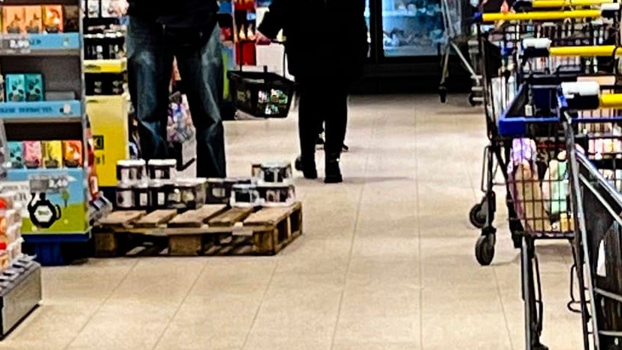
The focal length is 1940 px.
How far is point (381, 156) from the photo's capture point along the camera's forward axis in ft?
43.9

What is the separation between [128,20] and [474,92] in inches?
277

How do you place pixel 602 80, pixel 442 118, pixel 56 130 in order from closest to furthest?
pixel 602 80
pixel 56 130
pixel 442 118

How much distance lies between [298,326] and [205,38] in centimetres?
302

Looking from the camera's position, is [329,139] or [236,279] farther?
[329,139]

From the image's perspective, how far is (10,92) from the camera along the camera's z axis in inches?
363

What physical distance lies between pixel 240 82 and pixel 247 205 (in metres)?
5.06

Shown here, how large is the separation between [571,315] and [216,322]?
141 cm

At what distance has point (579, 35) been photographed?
30.8 ft

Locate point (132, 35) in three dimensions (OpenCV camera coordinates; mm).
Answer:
(-934, -734, 10252)

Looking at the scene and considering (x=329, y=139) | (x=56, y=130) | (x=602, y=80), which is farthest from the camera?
(x=329, y=139)

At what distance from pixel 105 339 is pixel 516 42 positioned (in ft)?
8.54

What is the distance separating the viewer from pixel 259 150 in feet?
45.6

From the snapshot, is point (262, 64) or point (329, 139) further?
point (262, 64)

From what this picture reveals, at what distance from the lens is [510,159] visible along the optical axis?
7.16 metres

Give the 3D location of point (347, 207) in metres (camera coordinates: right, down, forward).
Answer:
(0.20, 0.18, 10.93)

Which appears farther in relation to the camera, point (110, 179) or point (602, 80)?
point (110, 179)

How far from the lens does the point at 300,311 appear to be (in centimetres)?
789

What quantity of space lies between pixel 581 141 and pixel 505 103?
4055mm

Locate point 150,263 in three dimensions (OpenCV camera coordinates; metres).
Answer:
(-0.76, 0.42, 9.29)

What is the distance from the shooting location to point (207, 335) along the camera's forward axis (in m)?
7.46

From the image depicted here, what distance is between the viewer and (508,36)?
9.68 m

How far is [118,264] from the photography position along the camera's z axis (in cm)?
927
